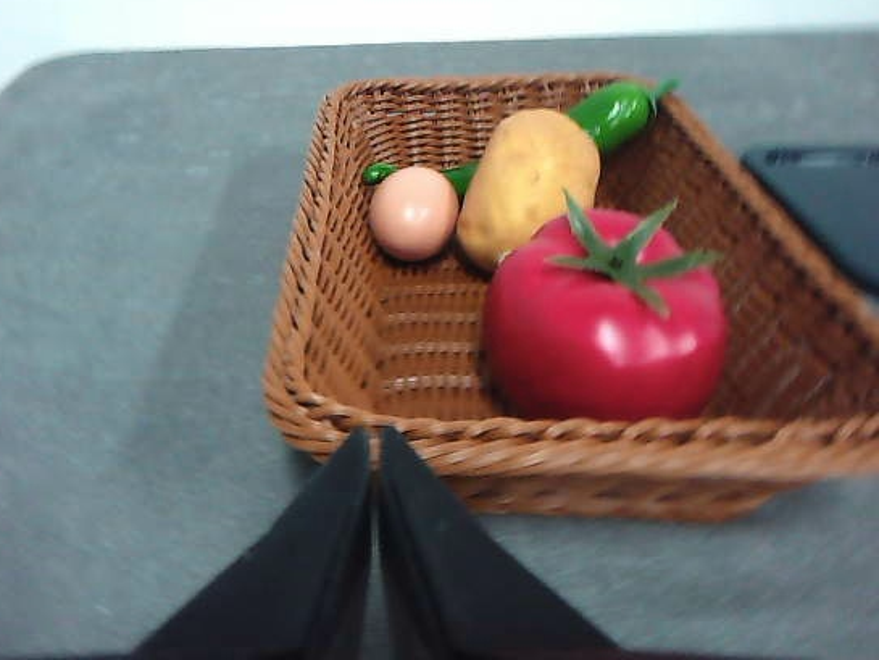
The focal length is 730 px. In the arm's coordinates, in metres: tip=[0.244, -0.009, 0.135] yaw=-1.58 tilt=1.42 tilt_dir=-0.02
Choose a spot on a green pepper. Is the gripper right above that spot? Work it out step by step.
Green pepper: at (610, 113)
Spot straight below the gripper: below the picture
Gap right in the picture: about 0.125 m
Gap up in the picture: about 0.284 m
Picture right, in the arm's axes = (cos(yaw), sin(yaw)) = (cos(-1.58), sin(-1.58)) = (-0.009, -1.000)
Picture up, in the arm's axes = (-sin(yaw), cos(yaw)) = (1.000, -0.009)
Move = gap right * picture right + gap up * picture up = 0.125 * (-0.009, -1.000) + 0.284 * (1.000, -0.009) = (0.283, -0.128) m
Target = tip + move = (0.244, -0.009) + (0.283, -0.128) = (0.527, -0.137) m
Length of the move = sqrt(0.283^2 + (-0.128)^2) = 0.311 m
Lined up (within 0.02 m)? 0.311 >= 0.02, so no
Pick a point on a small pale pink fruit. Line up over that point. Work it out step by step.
Small pale pink fruit: at (413, 213)
Spot straight below the gripper: below the picture
Gap right in the picture: about 0.020 m
Gap up in the picture: about 0.215 m
Picture right, in the arm's axes = (cos(yaw), sin(yaw)) = (cos(-1.58), sin(-1.58)) = (-0.009, -1.000)
Picture up, in the arm's axes = (-sin(yaw), cos(yaw)) = (1.000, -0.009)
Move = gap right * picture right + gap up * picture up = 0.020 * (-0.009, -1.000) + 0.215 * (1.000, -0.009) = (0.215, -0.022) m
Target = tip + move = (0.244, -0.009) + (0.215, -0.022) = (0.459, -0.031) m
Length of the move = sqrt(0.215^2 + (-0.022)^2) = 0.216 m
Already lined up (within 0.02 m)? 0.216 >= 0.02, so no
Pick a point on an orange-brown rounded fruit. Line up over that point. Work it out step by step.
Orange-brown rounded fruit: at (526, 184)
Spot straight below the gripper: below the picture
Gap right in the picture: about 0.066 m
Gap up in the picture: about 0.199 m
Picture right, in the arm's axes = (cos(yaw), sin(yaw)) = (cos(-1.58), sin(-1.58)) = (-0.009, -1.000)
Picture up, in the arm's axes = (-sin(yaw), cos(yaw)) = (1.000, -0.009)
Move = gap right * picture right + gap up * picture up = 0.066 * (-0.009, -1.000) + 0.199 * (1.000, -0.009) = (0.198, -0.068) m
Target = tip + move = (0.244, -0.009) + (0.198, -0.068) = (0.442, -0.077) m
Length of the move = sqrt(0.198^2 + (-0.068)^2) = 0.209 m
Already lined up (within 0.02 m)? 0.209 >= 0.02, so no
